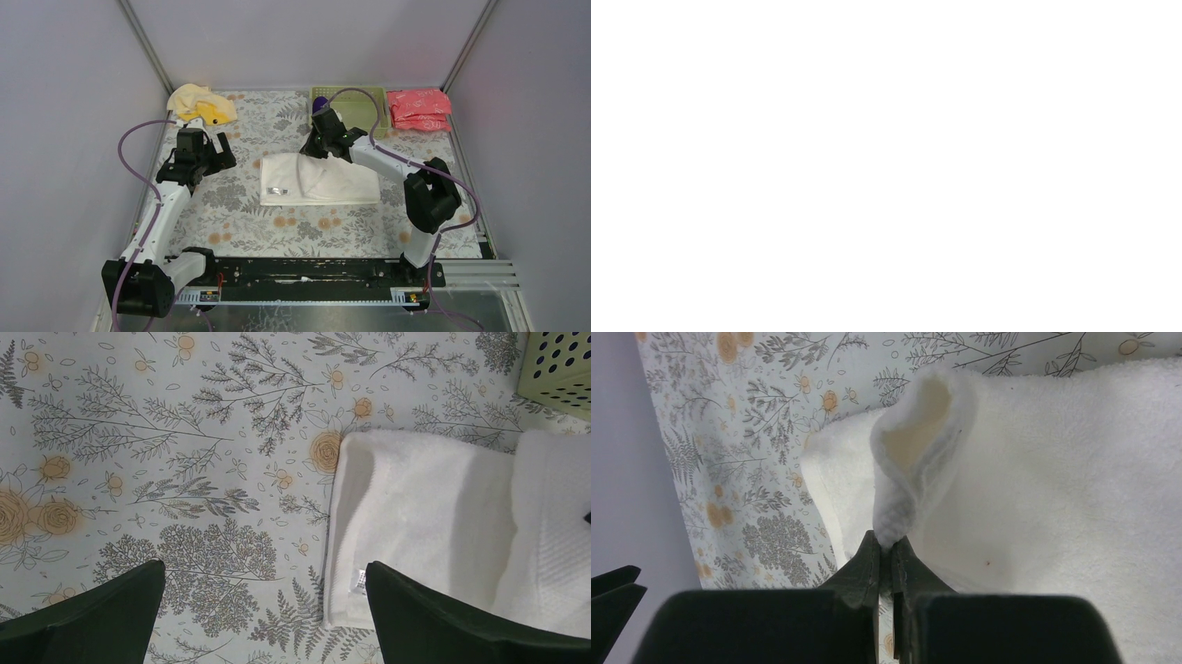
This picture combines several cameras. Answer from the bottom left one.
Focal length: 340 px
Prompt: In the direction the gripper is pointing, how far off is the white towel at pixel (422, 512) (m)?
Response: 0.15 m

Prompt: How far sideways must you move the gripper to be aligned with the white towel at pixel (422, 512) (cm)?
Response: 16 cm right

